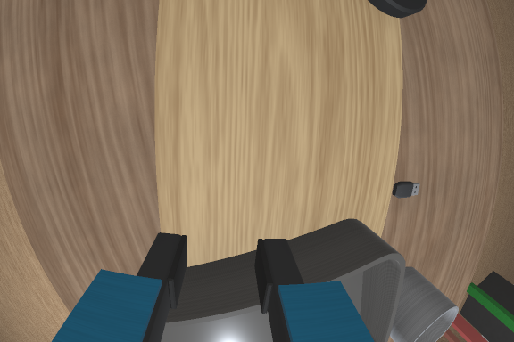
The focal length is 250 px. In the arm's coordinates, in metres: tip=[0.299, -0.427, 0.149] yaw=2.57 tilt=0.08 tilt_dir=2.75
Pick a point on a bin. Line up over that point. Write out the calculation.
Bin: pixel (239, 295)
Going straight down, the gripper lands at: (215, 187)
Gap right in the picture ≈ 0.017 m
Gap up in the picture ≈ -0.063 m
Picture right, in the arm's axes = (cos(yaw), sin(yaw)) = (cos(2.57), sin(2.57)) = (-0.841, 0.541)
Picture up, in the arm's axes = (-sin(yaw), cos(yaw)) = (-0.541, -0.841)
Move = gap right × picture right + gap up × picture up = 0.017 × (-0.841, 0.541) + (-0.063) × (-0.541, -0.841) = (0.020, 0.062) m
Goal = tip + move = (0.299, -0.427) + (0.020, 0.062) = (0.319, -0.365) m
Length of the move = √(0.020² + 0.062²) = 0.065 m
Lined up already (within 0.02 m)? 0.065 ≥ 0.02, so no
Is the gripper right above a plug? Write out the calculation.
Plug: pixel (405, 189)
Going straight down, the gripper lands at: (215, 187)
Gap right in the picture ≈ 0.179 m
Gap up in the picture ≈ -0.001 m
Picture right, in the arm's axes = (cos(yaw), sin(yaw)) = (cos(2.57), sin(2.57)) = (-0.841, 0.541)
Picture up, in the arm's axes = (-sin(yaw), cos(yaw)) = (-0.541, -0.841)
Move = gap right × picture right + gap up × picture up = 0.179 × (-0.841, 0.541) + (-0.001) × (-0.541, -0.841) = (-0.150, 0.098) m
Goal = tip + move = (0.299, -0.427) + (-0.150, 0.098) = (0.149, -0.329) m
Length of the move = √((-0.150)² + 0.098²) = 0.179 m
Lined up (within 0.02 m)? 0.179 ≥ 0.02, so no
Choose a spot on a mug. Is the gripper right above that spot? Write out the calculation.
Mug: pixel (419, 316)
Going straight down, the gripper lands at: (215, 187)
Gap right in the picture ≈ 0.205 m
Gap up in the picture ≈ -0.121 m
Picture right, in the arm's axes = (cos(yaw), sin(yaw)) = (cos(2.57), sin(2.57)) = (-0.841, 0.541)
Picture up, in the arm's axes = (-sin(yaw), cos(yaw)) = (-0.541, -0.841)
Move = gap right × picture right + gap up × picture up = 0.205 × (-0.841, 0.541) + (-0.121) × (-0.541, -0.841) = (-0.107, 0.213) m
Goal = tip + move = (0.299, -0.427) + (-0.107, 0.213) = (0.192, -0.214) m
Length of the move = √((-0.107)² + 0.213²) = 0.238 m
Lined up (within 0.02 m)? 0.238 ≥ 0.02, so no
